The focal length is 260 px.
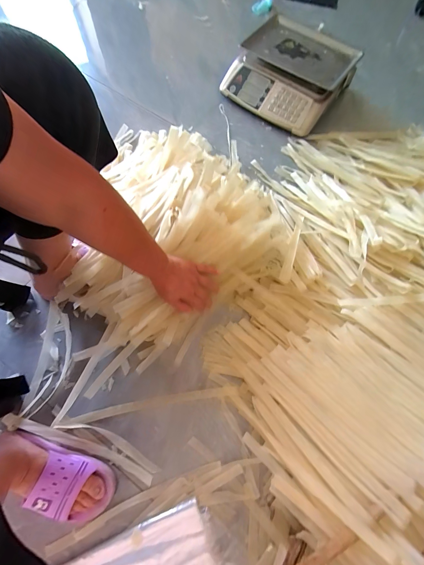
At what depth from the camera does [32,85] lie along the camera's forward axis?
0.30 meters

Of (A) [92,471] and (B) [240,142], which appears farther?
(B) [240,142]

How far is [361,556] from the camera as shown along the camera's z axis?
1.235 feet

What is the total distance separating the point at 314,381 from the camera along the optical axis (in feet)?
1.64

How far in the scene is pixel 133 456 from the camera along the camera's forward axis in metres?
0.52

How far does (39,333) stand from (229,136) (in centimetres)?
77.7

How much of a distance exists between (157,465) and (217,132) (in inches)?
36.32

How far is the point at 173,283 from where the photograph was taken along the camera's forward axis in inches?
19.82

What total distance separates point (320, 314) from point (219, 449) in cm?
35.8

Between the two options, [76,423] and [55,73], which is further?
[76,423]

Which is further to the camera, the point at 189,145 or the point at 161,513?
the point at 189,145

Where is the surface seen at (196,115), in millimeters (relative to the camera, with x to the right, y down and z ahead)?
(-53, -567, 882)

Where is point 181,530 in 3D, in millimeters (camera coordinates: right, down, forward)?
(-53, 438, 457)

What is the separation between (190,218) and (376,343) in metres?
0.46

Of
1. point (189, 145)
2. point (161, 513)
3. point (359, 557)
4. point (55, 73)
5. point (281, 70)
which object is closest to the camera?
point (55, 73)

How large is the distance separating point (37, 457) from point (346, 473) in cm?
53.4

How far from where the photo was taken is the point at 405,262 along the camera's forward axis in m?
0.61

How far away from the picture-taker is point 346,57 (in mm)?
880

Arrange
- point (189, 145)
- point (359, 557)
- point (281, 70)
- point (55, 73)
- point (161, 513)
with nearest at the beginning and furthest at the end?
point (55, 73) < point (359, 557) < point (161, 513) < point (189, 145) < point (281, 70)

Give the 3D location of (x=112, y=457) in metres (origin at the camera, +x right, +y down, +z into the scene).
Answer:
(-0.199, 0.348, 0.515)

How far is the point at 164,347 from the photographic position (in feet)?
1.90

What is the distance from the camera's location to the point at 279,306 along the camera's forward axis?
591 millimetres

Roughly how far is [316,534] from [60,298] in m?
0.63
